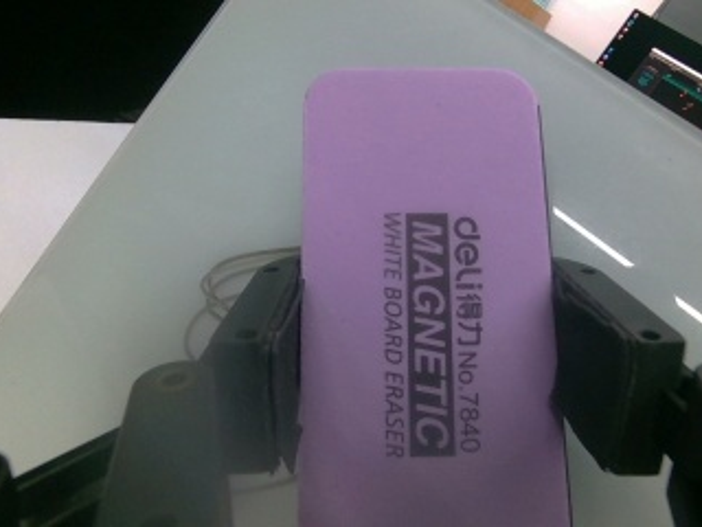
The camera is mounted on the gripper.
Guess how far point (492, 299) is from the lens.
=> 8.7 cm
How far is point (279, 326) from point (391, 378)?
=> 2.4 cm
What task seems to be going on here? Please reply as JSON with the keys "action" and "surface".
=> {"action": "gripping an object", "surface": "glossy pale tabletop"}
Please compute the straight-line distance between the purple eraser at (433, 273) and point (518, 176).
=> 2.5 cm
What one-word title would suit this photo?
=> Grip
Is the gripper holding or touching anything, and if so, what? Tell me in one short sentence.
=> The gripper is holding a purple magnetic whiteboard eraser between its two black fingers.
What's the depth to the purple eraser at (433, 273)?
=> 8.9 cm
